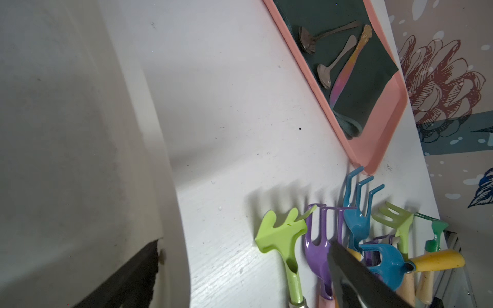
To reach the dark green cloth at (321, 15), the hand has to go right.
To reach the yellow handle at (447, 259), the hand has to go right.
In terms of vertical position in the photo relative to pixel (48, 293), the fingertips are further up.
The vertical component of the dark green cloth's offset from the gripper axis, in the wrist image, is 5.6 inches up.
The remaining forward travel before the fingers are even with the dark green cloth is 10.7 inches.
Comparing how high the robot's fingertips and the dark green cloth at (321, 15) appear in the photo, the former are lower.
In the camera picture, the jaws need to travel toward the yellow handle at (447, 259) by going down.
